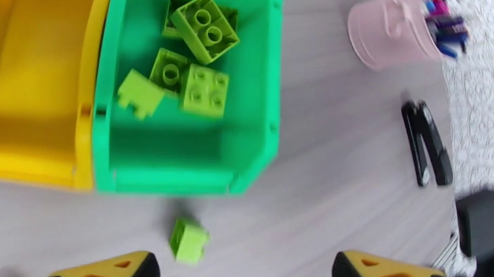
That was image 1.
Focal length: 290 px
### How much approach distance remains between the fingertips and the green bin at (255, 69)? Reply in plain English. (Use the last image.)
The along-axis distance from the fingertips to the green bin at (255, 69) works out to 14.3 cm.

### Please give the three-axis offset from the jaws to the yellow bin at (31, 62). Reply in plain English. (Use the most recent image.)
The end effector reaches the yellow bin at (31, 62) with its fingertips after moving 17.4 cm left, 5.2 cm up and 13.4 cm forward.

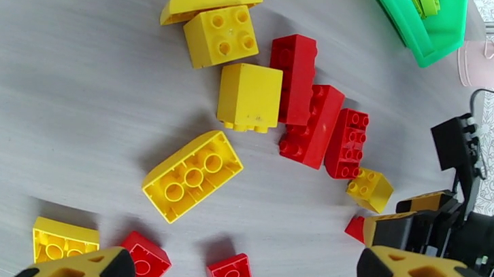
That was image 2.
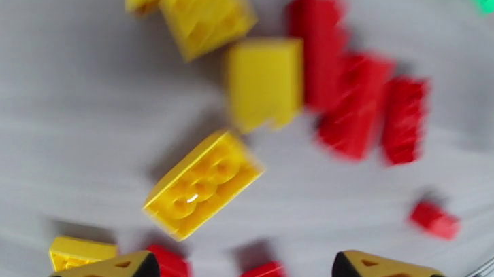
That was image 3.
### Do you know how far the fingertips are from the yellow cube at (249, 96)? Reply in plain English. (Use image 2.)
Straight-line range from the fingertips to the yellow cube at (249, 96): 11.6 cm.

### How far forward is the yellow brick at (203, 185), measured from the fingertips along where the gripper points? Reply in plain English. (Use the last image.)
The along-axis distance from the fingertips to the yellow brick at (203, 185) works out to 6.7 cm.

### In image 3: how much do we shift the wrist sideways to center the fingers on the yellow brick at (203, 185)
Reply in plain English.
Measured left/right from the fingertips, the yellow brick at (203, 185) sits 2.1 cm left.

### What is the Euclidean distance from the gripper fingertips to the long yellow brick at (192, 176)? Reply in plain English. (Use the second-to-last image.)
Straight-line range from the fingertips to the long yellow brick at (192, 176): 10.4 cm.

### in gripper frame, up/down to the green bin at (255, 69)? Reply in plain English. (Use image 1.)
According to the wrist camera, the green bin at (255, 69) sits relative to the claw's center line at 3.2 cm up.

